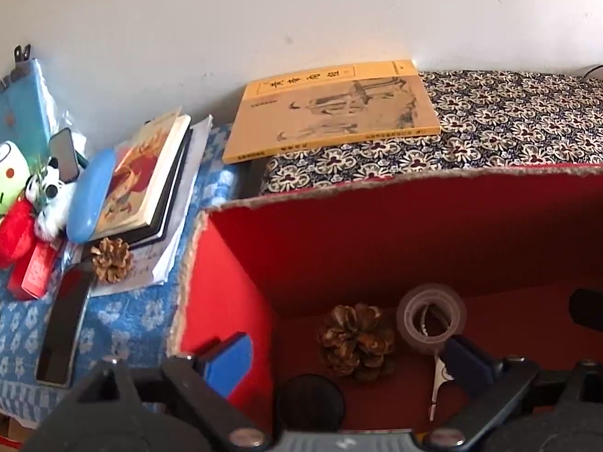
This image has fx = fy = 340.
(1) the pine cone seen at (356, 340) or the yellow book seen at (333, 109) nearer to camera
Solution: the pine cone
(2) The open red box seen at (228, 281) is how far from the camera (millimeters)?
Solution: 167 mm
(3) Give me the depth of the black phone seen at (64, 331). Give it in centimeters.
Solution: 28.0 cm
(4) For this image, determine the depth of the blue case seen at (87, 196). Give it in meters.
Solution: 0.326 m
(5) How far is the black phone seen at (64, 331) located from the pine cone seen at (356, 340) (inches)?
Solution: 13.5 in
